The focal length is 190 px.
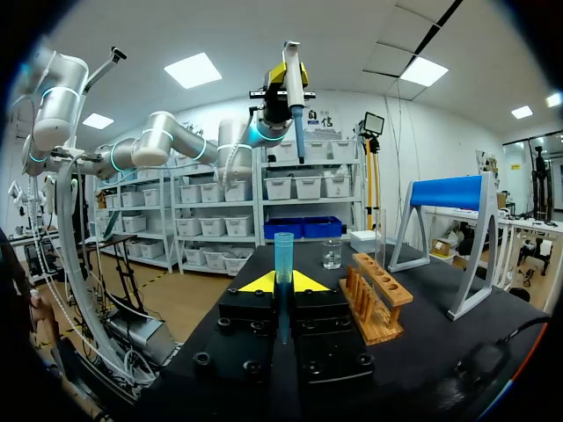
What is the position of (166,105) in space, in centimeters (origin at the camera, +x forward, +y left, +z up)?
(233.5, 202.1, 171.5)

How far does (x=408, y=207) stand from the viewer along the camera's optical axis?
0.454m

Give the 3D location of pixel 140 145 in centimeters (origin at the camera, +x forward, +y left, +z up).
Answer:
(44.0, 46.9, 19.5)

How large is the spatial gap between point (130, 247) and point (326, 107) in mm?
3907

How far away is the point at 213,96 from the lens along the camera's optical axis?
241.1 cm

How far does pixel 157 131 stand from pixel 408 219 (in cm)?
82.3

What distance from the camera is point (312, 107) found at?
8.129 ft

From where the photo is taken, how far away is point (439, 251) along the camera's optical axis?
162.2 centimetres

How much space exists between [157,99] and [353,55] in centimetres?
293.4

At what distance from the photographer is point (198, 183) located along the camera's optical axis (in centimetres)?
256.3

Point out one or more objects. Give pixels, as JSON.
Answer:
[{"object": "blue-topped pipette stand", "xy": [457, 194]}, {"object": "small glass beaker", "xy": [332, 253]}]

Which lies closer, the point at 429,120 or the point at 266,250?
the point at 266,250

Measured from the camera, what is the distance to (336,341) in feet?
0.198

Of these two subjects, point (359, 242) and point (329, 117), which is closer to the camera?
point (359, 242)

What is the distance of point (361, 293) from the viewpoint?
30.6cm

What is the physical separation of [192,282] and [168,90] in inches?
107.70

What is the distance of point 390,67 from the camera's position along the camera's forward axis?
1635 mm

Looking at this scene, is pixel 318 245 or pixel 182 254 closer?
pixel 318 245
